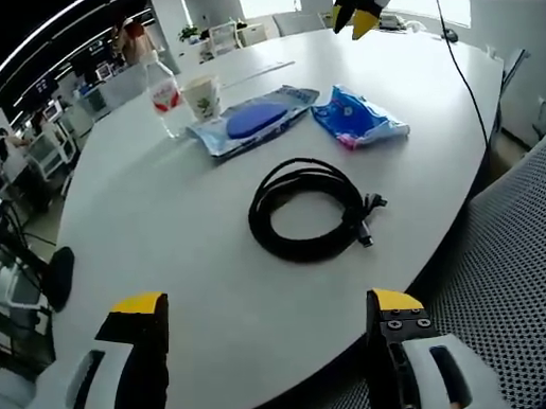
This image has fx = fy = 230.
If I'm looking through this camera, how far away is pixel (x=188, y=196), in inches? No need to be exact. 11in or so.
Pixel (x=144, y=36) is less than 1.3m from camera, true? Nope
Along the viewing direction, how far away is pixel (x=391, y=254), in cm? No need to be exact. 17cm.
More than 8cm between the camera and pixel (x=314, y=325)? Yep
